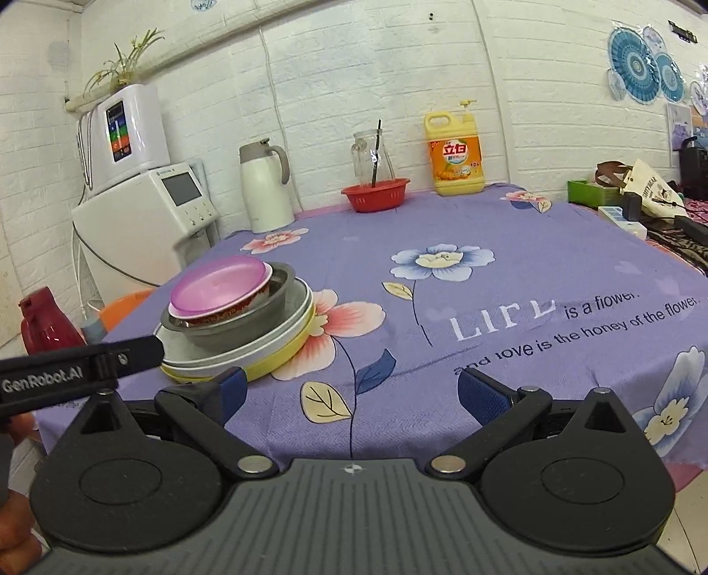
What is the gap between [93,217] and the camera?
2.536ft

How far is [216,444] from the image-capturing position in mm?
61

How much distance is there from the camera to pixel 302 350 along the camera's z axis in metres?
0.299

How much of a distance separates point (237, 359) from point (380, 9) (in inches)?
40.76

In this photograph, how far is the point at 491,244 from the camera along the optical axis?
0.453 metres

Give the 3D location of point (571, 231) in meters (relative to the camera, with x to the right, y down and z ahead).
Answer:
(0.341, -0.091, 0.438)

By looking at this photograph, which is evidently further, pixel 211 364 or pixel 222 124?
pixel 222 124

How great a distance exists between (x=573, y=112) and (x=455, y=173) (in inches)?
20.99

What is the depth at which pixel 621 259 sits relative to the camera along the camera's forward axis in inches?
12.57

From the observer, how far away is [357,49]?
2.607 feet

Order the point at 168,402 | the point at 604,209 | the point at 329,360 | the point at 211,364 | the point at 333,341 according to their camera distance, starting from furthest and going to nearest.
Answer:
the point at 604,209 > the point at 333,341 > the point at 329,360 > the point at 211,364 > the point at 168,402

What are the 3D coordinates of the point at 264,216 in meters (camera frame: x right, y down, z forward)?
(-0.254, -0.198, 0.874)

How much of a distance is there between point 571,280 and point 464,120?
661mm

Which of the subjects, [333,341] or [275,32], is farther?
[275,32]

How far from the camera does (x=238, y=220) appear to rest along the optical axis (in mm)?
1023

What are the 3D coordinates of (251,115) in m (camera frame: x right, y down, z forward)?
(-0.325, -0.535, 0.887)

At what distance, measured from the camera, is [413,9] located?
723mm

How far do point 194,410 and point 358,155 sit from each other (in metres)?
0.812

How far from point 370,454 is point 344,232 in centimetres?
53.2

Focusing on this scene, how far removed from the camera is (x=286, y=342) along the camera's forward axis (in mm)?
273

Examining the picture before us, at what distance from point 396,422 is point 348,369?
0.071m

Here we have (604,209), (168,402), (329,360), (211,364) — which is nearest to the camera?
(168,402)

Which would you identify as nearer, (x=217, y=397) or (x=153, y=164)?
(x=217, y=397)
